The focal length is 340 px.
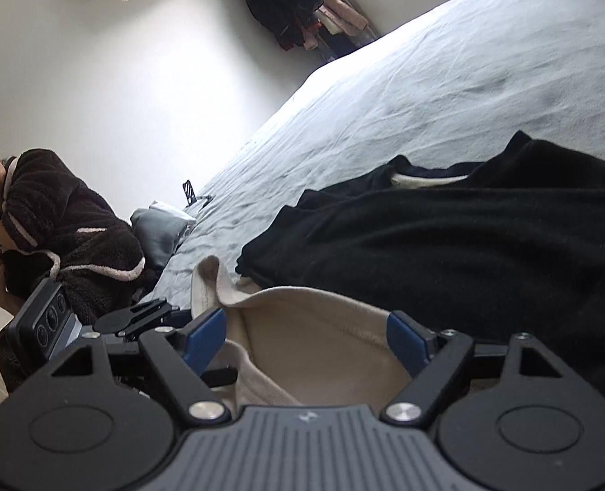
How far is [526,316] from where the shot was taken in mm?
119

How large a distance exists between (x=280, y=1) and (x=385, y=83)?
2014mm

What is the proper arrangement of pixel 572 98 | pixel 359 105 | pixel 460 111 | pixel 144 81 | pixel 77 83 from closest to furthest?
1. pixel 572 98
2. pixel 460 111
3. pixel 359 105
4. pixel 77 83
5. pixel 144 81

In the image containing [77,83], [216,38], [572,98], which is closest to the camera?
[572,98]

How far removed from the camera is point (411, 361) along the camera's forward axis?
10.3cm

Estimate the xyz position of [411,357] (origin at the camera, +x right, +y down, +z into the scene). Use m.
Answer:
(0.036, 0.038, 0.104)

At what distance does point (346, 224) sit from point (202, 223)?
2.088 ft

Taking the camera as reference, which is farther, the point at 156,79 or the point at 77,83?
the point at 156,79

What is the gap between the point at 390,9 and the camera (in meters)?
2.01

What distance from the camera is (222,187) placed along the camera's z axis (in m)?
1.06

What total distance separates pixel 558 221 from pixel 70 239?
34.62 inches

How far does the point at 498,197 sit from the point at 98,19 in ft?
8.25

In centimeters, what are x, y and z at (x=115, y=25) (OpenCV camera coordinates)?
(-126.8, -146.2, 163.9)

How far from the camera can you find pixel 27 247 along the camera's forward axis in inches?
24.43

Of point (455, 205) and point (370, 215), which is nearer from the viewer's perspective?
point (455, 205)

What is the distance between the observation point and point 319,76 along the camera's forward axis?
1590 millimetres

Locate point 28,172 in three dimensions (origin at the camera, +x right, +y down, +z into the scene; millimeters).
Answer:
(-691, -174, 624)

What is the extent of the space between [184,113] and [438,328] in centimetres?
218.6

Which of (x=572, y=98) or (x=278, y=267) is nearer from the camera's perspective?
(x=572, y=98)

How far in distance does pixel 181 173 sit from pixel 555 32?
201.0cm

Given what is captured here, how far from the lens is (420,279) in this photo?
0.18 m

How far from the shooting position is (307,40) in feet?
7.32

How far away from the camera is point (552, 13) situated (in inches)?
12.15
